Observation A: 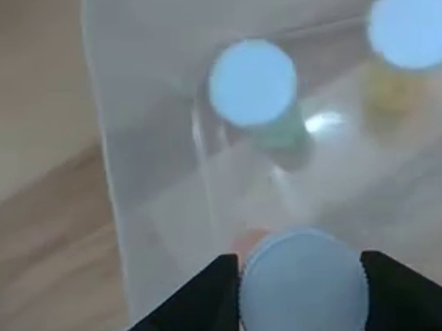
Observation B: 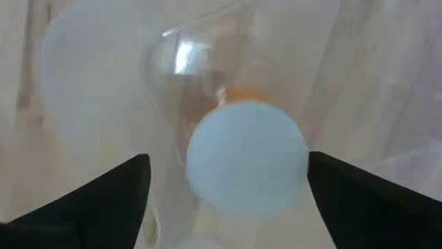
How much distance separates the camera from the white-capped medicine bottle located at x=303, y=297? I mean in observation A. 9.7 cm
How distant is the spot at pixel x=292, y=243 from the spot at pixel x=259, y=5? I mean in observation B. 14.8 cm
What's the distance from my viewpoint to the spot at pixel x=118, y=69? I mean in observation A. 22.9 cm
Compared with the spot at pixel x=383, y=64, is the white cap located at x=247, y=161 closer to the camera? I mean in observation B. Yep
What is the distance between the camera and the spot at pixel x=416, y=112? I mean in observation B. 16.9 cm
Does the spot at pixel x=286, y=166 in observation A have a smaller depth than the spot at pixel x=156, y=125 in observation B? Nope
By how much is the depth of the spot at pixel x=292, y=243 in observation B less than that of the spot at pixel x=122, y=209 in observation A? 3.3 cm
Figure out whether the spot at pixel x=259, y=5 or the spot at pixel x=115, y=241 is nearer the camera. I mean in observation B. The spot at pixel x=115, y=241
